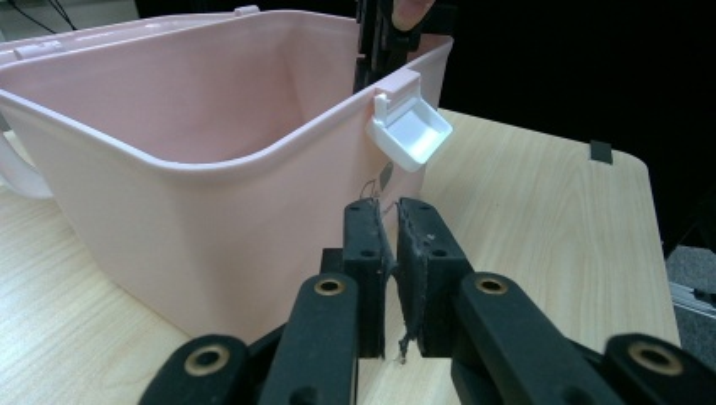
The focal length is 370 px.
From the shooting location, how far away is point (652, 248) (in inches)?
10.86

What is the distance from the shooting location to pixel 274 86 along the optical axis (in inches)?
12.82

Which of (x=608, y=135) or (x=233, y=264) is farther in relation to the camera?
(x=608, y=135)

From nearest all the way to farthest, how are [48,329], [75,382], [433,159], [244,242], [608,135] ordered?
[244,242] → [75,382] → [48,329] → [433,159] → [608,135]

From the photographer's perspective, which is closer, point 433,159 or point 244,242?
point 244,242

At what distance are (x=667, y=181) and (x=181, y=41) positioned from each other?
3.374 feet

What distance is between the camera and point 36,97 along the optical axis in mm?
180

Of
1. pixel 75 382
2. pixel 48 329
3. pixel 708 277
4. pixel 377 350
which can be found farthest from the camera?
pixel 708 277

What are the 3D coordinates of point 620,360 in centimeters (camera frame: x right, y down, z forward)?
(3.9, 2.4, 5.4)

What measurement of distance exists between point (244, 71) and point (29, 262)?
0.198 m

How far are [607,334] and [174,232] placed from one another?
0.779 ft

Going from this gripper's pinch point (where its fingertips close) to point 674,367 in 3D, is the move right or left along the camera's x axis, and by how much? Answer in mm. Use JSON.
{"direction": "right", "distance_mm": 36}

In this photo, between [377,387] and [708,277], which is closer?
[377,387]

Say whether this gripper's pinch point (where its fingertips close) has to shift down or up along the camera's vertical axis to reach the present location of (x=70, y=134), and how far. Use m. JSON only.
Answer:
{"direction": "up", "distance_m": 0.028}

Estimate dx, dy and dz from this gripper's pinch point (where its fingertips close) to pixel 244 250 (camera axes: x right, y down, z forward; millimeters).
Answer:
(-50, 10, 17)

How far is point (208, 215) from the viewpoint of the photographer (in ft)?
0.380

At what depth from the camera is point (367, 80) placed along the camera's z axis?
24.1 cm

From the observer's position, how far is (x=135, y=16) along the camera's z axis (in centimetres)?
144.6

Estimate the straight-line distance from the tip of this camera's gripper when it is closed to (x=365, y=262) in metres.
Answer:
0.039

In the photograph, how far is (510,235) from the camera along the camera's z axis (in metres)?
0.283

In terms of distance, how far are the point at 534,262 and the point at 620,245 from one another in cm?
7.8

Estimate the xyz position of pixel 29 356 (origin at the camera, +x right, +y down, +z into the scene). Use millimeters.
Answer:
(-171, 80, 190)

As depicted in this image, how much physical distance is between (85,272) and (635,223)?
0.412 metres

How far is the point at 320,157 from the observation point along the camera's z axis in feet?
0.462

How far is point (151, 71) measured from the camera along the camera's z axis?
228 mm

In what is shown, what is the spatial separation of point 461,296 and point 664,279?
0.268 m

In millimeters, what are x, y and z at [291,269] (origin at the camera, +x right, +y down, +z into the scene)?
(-28, 28, 155)
